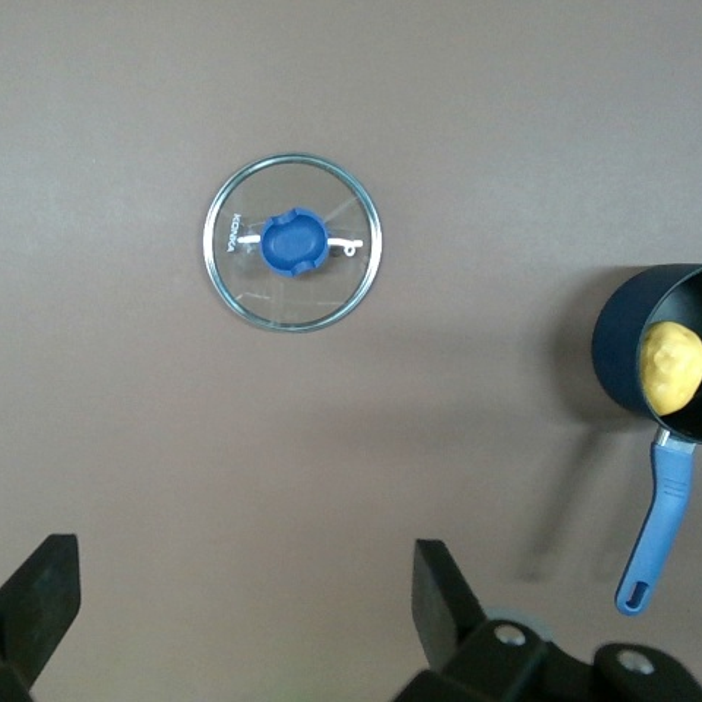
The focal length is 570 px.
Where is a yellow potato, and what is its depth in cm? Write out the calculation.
Position in the image: (673, 361)
Edge pixels: (673, 322), (673, 411)
Size in pixels = 411 − 322 = 89 px
Physical size ≈ 8.6 cm
Depth = focal length × physical size ÷ size in pixels = 570 × 8.6 ÷ 89 = 55.1 cm
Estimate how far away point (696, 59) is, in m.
0.544
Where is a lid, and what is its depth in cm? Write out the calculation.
Position in the image: (293, 233)
Edge pixels: (292, 154), (292, 331)
Size in pixels = 331 − 154 = 177 px
Physical size ≈ 17.1 cm
Depth = focal length × physical size ÷ size in pixels = 570 × 17.1 ÷ 177 = 55.1 cm
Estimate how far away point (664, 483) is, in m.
0.520
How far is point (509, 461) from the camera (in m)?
0.602
